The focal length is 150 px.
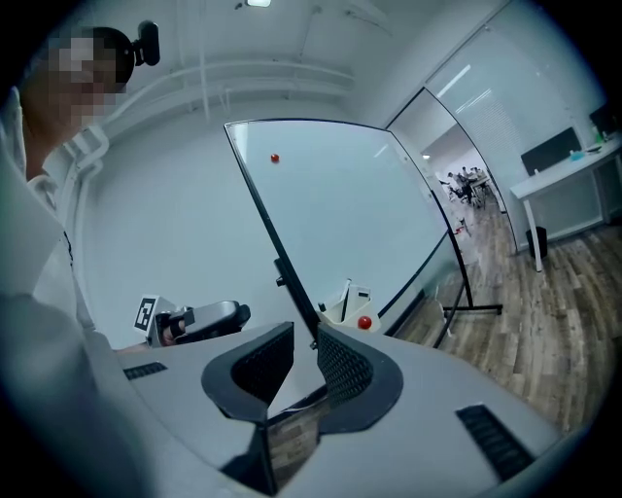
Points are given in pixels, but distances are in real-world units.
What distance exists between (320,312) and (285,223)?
0.26 m

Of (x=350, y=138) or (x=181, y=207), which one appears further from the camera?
(x=181, y=207)

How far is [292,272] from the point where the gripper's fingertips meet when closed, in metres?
0.27

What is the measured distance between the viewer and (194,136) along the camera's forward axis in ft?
3.74

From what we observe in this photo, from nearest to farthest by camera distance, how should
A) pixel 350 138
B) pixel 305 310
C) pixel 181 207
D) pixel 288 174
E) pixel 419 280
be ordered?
pixel 305 310
pixel 288 174
pixel 350 138
pixel 181 207
pixel 419 280

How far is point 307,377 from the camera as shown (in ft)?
3.19

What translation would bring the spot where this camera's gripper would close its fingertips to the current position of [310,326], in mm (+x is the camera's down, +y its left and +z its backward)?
(153, -12, -252)

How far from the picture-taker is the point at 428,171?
1.82m

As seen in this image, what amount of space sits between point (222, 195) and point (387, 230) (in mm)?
1284

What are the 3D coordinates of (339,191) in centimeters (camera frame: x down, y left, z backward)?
(-20.9, -11.4, -51.0)

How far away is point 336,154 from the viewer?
1.852 ft

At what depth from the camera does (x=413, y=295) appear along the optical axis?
1.52m

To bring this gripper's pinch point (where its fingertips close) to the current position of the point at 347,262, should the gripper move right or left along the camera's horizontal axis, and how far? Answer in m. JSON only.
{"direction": "right", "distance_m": 0.126}

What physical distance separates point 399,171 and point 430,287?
1.60 meters

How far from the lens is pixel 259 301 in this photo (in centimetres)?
105.0

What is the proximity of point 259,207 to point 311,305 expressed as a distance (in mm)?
305

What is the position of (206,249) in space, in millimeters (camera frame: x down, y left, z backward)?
(10, 795, -1008)

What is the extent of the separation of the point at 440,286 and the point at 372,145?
6.199 feet

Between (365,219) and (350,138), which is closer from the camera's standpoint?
(365,219)

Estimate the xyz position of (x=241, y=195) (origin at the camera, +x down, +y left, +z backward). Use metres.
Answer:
(-0.473, 0.596, -1.195)

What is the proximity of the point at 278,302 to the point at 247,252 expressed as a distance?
0.47 meters

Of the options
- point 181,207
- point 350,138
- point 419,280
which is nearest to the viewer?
point 350,138

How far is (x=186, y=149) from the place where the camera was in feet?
3.57

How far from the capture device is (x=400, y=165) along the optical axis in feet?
2.51

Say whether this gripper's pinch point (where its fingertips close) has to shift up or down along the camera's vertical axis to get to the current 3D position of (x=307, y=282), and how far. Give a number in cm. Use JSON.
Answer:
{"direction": "down", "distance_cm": 3.8}

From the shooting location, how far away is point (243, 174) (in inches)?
15.90

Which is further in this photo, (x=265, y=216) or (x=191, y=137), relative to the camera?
(x=191, y=137)
